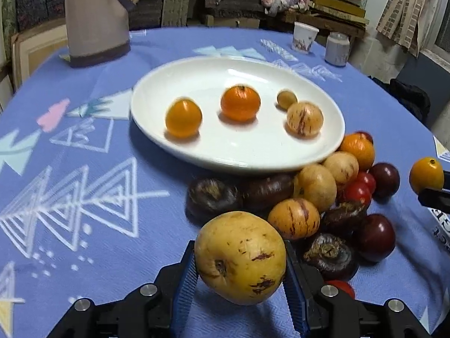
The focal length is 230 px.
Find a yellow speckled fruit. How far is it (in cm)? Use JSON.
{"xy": [239, 252], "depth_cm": 8.9}
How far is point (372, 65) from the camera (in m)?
1.418
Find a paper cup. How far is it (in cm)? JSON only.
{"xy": [304, 33], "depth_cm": 51.3}
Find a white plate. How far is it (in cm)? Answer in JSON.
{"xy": [260, 145], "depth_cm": 24.0}
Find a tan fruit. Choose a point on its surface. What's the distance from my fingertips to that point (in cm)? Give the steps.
Where the fingertips would meet: pixel (239, 248), depth ≈ 13.1 cm
Tan fruit: pixel (314, 184), depth ≈ 17.3 cm
Ahead = object depth - fingertip depth = 17.3 - 13.1 = 4.2 cm
Right of the fingertips ≈ 5.9 cm
Down from the fingertips ≈ -3.8 cm
Straight-line distance = √(ahead² + right² + down²) = √(4.2² + 5.9² + (-3.8)²) = 8.2 cm
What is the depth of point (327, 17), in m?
1.199
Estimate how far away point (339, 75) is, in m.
0.485
